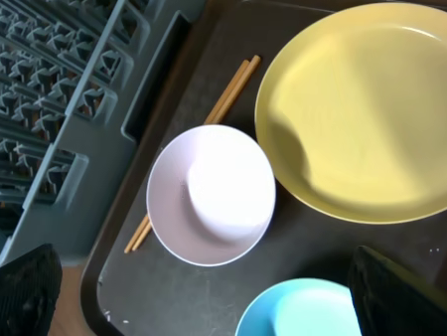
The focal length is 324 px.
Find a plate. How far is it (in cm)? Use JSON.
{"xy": [388, 107], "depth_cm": 26.8}
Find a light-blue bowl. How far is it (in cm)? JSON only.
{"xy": [303, 311], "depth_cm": 26.3}
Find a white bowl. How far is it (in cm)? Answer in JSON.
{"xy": [212, 193], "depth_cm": 32.2}
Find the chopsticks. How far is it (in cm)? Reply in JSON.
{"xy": [227, 92], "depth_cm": 33.4}
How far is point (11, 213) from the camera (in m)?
0.41
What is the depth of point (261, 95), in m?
0.30
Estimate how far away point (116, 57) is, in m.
0.32
